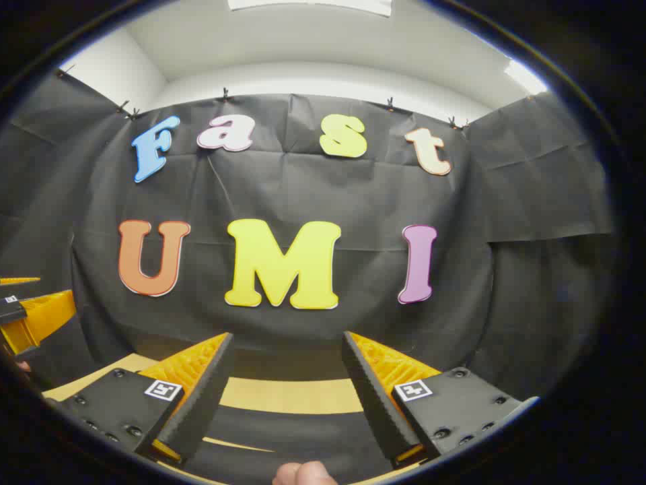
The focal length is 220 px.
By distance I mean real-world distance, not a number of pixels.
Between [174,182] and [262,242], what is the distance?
0.403 meters

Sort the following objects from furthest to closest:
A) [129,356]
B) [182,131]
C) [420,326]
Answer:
1. [420,326]
2. [182,131]
3. [129,356]

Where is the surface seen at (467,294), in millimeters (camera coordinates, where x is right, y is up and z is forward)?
(696, -265, 829)

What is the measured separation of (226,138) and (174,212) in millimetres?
368

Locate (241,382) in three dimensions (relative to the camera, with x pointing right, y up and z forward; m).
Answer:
(-0.270, -0.577, 0.581)

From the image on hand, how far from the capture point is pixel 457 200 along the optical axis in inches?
36.05

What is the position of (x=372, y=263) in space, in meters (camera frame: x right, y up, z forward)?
(0.176, -0.081, 0.747)

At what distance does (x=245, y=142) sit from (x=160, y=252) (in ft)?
1.804

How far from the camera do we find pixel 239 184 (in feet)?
2.056

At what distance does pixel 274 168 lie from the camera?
66.1cm

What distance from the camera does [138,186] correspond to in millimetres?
515

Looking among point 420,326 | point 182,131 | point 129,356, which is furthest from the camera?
point 420,326

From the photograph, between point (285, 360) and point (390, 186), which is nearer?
point (285, 360)

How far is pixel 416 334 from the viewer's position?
774 millimetres

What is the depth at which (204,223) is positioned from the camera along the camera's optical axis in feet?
2.001

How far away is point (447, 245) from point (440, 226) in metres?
0.102

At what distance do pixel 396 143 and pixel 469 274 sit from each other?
0.767 m

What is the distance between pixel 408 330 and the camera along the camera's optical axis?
0.771 metres

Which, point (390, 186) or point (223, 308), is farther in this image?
point (390, 186)

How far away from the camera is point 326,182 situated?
2.341 ft

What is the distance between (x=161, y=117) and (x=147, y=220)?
0.548 meters

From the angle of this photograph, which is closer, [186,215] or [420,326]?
[186,215]

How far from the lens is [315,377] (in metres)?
0.667
